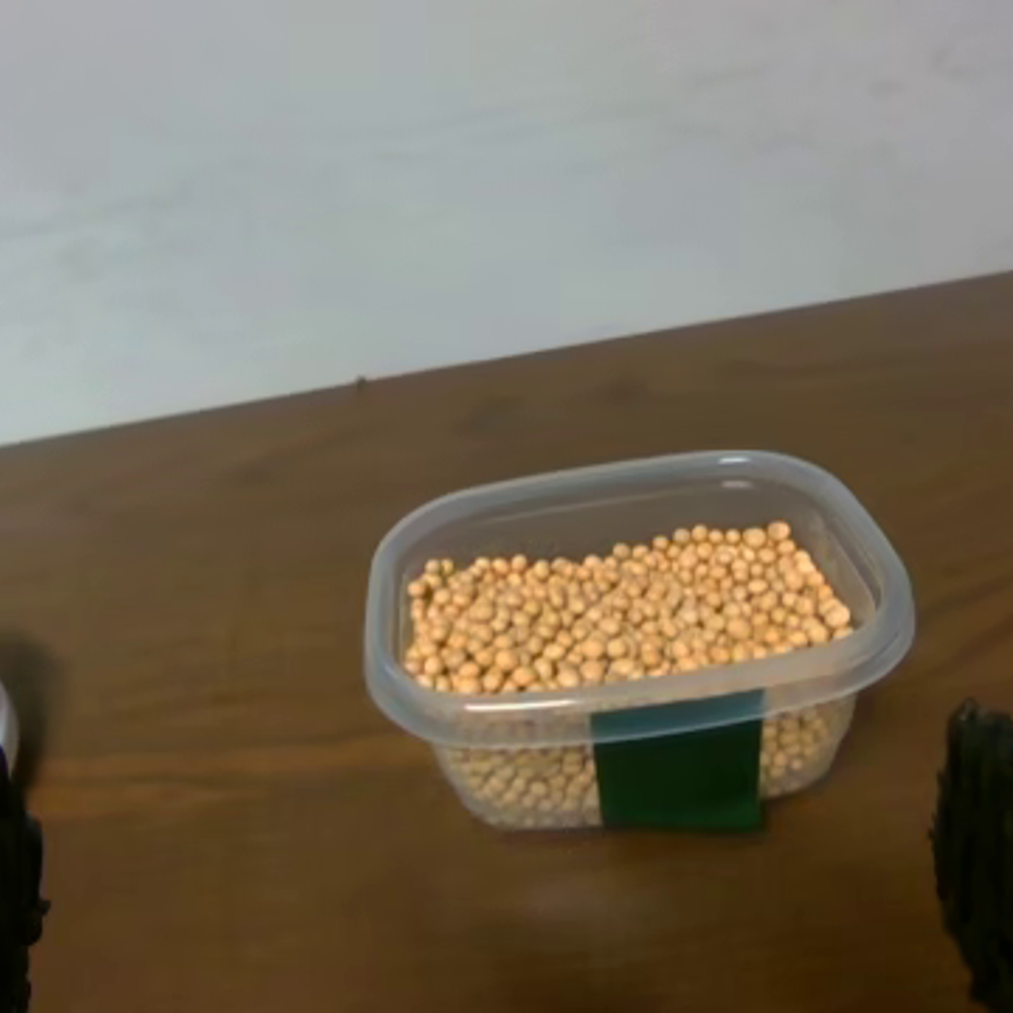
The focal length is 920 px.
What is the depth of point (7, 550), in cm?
51.0
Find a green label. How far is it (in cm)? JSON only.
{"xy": [679, 778], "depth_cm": 26.1}
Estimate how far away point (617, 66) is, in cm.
53.0
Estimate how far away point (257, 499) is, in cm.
51.1
